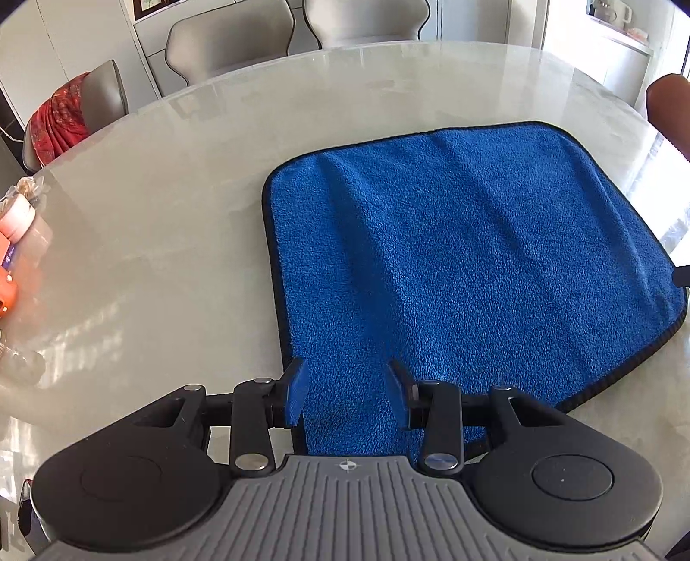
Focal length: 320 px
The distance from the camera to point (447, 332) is 17.2 centimeters.
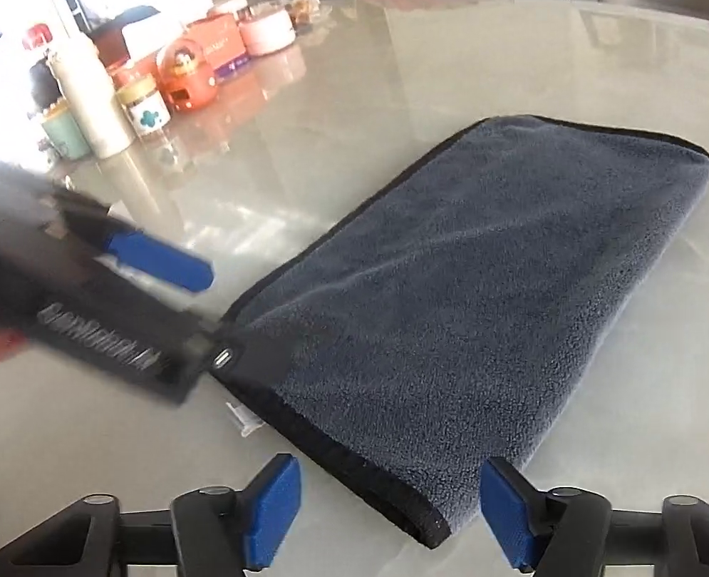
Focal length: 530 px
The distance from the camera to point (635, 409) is 19.6 centimeters.
